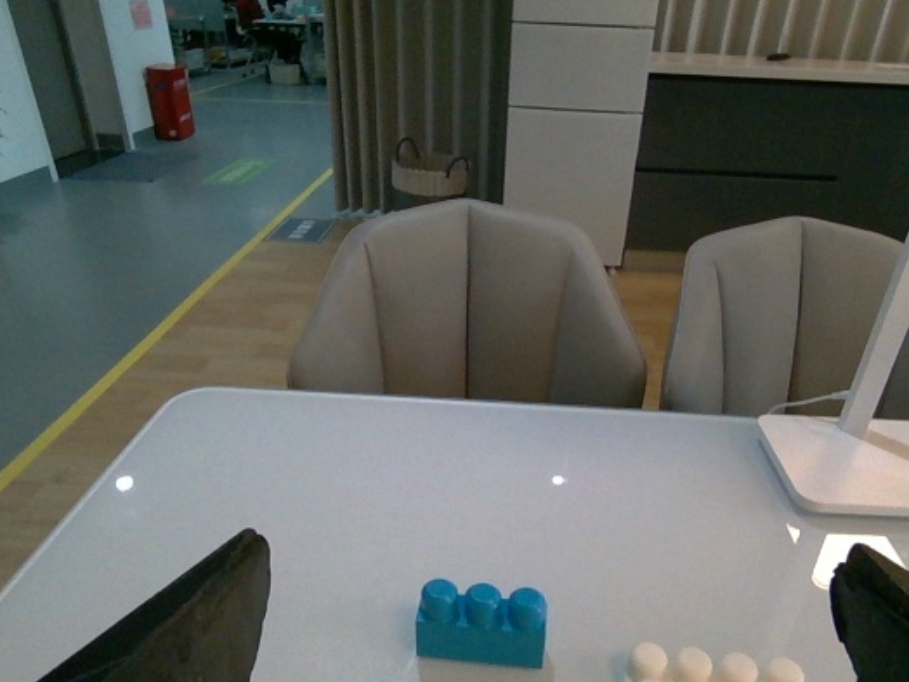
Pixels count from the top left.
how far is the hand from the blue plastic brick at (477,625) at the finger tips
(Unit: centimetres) Looks like 41.3 cm.
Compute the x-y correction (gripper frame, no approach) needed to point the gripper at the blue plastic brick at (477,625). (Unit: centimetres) It's 1.4 cm to the left and 30.9 cm down in the gripper's frame.
